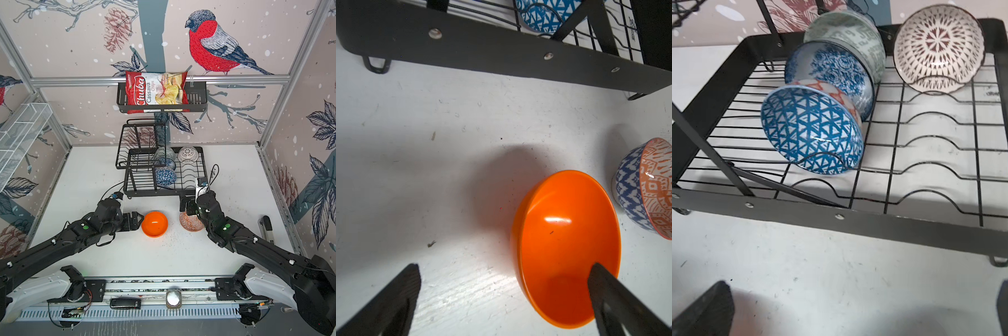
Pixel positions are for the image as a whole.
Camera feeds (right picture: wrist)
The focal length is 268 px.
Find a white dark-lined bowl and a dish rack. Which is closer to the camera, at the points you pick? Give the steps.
White dark-lined bowl: at (938, 47), depth ≈ 38.3 cm
Dish rack: at (899, 224), depth ≈ 22.0 cm
Depths: 22.0 < 38.3
Closer: dish rack
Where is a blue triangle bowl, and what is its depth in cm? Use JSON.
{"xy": [812, 130], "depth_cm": 31.1}
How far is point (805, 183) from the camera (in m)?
0.33
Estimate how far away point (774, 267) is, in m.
0.28
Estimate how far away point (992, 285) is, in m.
0.23
